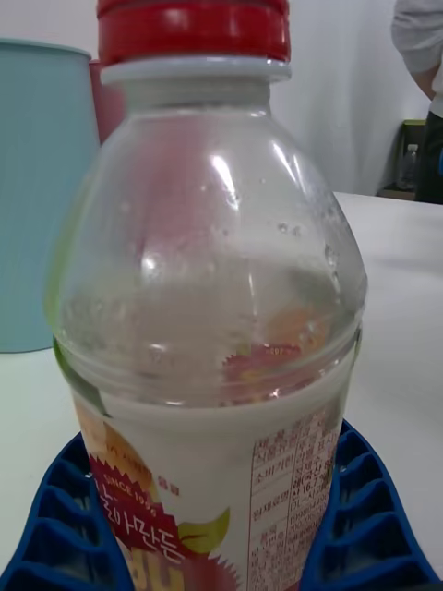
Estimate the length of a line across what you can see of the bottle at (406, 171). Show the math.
Actual size ~ 16.5 cm
Edge pixels: (406, 190), (408, 145)
Size in the image = sqrt((408 - 406)**2 + (190 - 145)**2) = 45 px
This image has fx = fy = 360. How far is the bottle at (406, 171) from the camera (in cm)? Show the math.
Distance = focal length * actual size / size in the image = 360 * 16.5 / 45 = 132.0 cm
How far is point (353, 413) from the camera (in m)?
0.241
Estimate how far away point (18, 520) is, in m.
0.181
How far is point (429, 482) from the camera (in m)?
0.193
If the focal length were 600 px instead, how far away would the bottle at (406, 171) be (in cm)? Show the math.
Distance = focal length * actual size / size in the image = 600 * 16.5 / 45 = 220.0 cm
